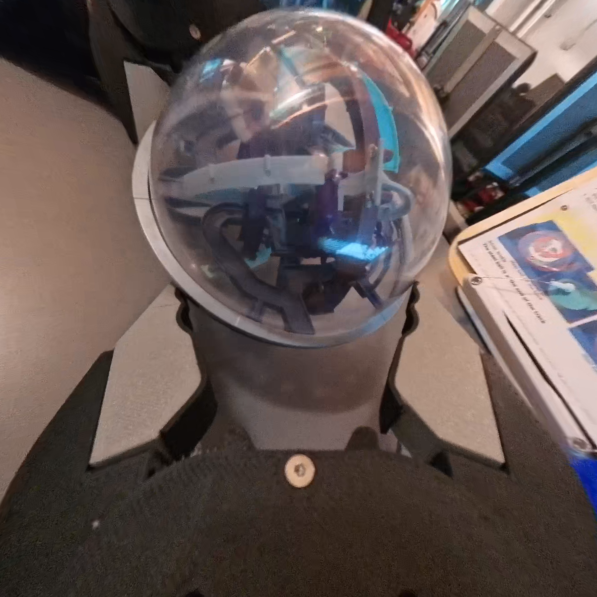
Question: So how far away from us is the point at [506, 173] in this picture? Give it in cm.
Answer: I'd say 59.5 cm.

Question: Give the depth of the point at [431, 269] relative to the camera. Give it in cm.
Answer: The depth is 39.1 cm.

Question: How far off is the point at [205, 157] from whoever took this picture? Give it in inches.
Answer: 3.4 in or so.

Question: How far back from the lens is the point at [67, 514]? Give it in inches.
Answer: 1.8 in.

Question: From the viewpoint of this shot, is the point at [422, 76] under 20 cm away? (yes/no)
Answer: yes

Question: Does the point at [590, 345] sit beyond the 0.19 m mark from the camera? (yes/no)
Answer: yes

